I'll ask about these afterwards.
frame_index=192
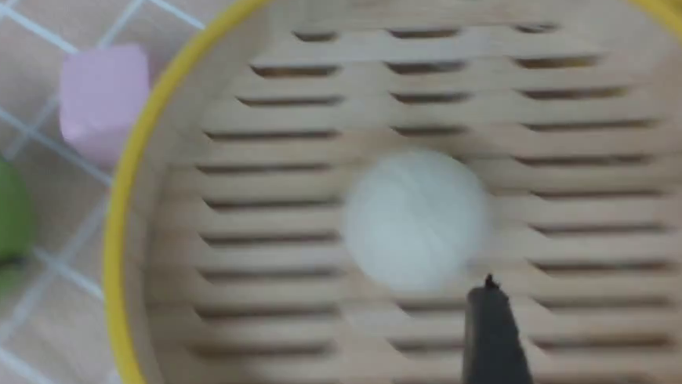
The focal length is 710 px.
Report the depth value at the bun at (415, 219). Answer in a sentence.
The image puts the bun at (415, 219) at a depth of 0.227m.

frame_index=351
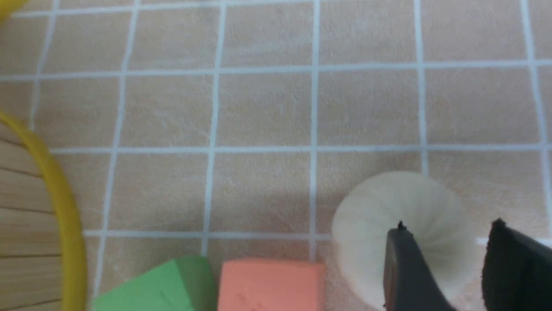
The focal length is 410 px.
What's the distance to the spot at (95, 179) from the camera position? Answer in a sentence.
From the lens, the spot at (95, 179) is about 0.208m away.

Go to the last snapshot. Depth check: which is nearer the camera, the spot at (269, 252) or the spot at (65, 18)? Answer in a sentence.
Of the spot at (269, 252) and the spot at (65, 18), the one in front from the camera's view is the spot at (269, 252).

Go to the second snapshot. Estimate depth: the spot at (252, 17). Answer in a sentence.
The camera sees the spot at (252, 17) at a depth of 0.217m.

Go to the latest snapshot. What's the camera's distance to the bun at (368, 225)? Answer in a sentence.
The distance between the lens and the bun at (368, 225) is 0.176m.

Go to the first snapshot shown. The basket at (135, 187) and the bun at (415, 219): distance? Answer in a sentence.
The basket at (135, 187) and the bun at (415, 219) sit about 0.093m from each other.

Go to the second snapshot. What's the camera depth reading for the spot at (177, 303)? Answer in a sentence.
The estimated depth of the spot at (177, 303) from the camera is 0.150m.

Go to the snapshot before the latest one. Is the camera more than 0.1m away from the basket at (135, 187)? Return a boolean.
True

